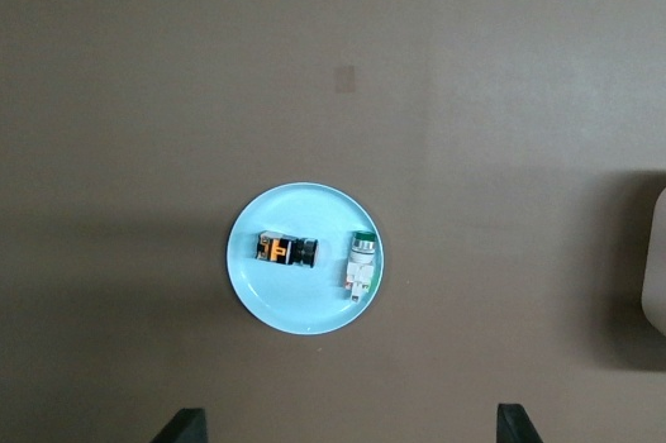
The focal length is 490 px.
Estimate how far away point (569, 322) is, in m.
0.618
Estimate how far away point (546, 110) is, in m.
0.574
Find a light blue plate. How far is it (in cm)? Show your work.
Position in the image: (301, 300)
Opposite edges: (227, 258), (383, 258)
Size in pixels = 383 - 227 = 156 px
Real size ≈ 18.6 cm
Depth = focal length * real size / size in pixels = 490 * 18.6 / 156 = 58.4 cm
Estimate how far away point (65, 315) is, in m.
0.604
